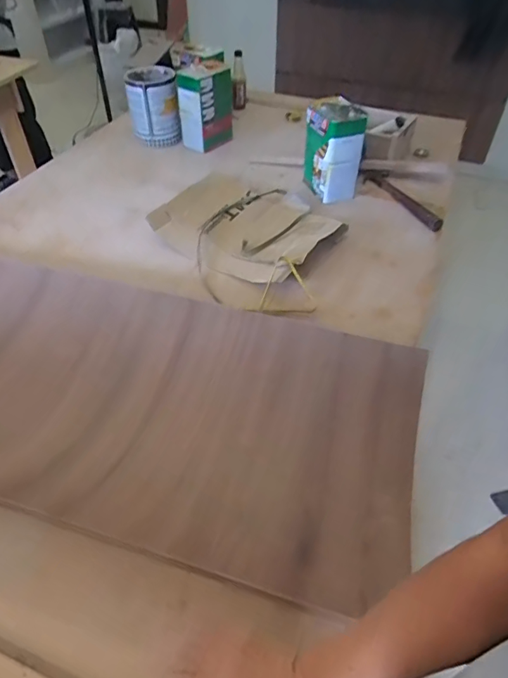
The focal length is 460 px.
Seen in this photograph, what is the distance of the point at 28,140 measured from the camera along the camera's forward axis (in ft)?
7.798

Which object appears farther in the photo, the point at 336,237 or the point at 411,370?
the point at 336,237

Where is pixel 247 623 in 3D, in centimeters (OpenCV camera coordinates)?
(-0.8, 34.6, 56.2)

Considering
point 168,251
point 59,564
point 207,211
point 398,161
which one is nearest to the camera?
point 59,564

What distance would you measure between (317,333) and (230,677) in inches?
22.62

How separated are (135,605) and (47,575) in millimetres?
137

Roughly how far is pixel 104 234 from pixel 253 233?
0.363 meters

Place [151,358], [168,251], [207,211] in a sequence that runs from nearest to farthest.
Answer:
[151,358] < [168,251] < [207,211]

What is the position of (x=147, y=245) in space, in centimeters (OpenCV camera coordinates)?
(-25.6, -22.4, 111.0)

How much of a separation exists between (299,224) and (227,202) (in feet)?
0.817

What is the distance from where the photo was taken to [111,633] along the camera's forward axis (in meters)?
0.573

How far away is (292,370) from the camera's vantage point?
862 mm

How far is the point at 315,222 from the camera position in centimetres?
114.9

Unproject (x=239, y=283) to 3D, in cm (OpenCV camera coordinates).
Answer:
(-3.4, -12.6, 105.6)

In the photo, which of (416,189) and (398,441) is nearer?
(398,441)

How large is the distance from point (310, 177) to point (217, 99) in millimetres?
404

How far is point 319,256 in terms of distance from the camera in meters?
1.144

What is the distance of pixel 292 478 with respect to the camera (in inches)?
29.02

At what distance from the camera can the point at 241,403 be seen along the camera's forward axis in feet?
2.696

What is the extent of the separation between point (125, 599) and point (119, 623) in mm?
27

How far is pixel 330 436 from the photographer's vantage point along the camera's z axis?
804 millimetres

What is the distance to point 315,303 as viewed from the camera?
983 mm
